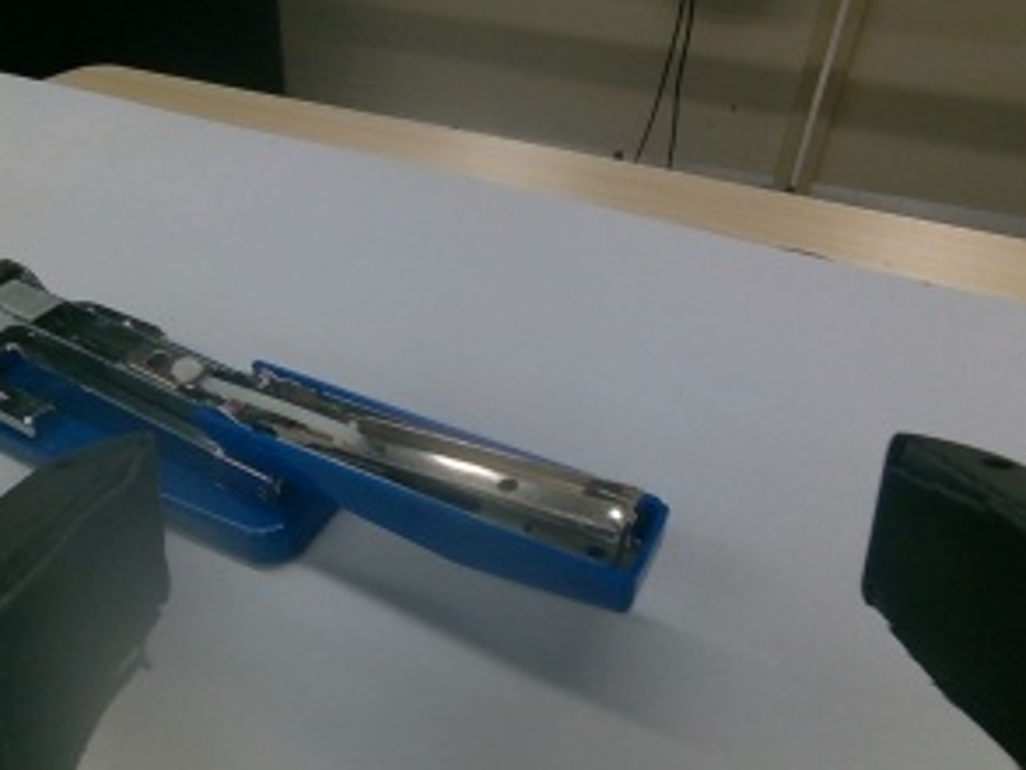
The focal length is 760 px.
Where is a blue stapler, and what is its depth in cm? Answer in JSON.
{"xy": [281, 449], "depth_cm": 18.0}
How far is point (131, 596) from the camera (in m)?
0.081
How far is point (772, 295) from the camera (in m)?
0.279
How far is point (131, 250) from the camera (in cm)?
31.7
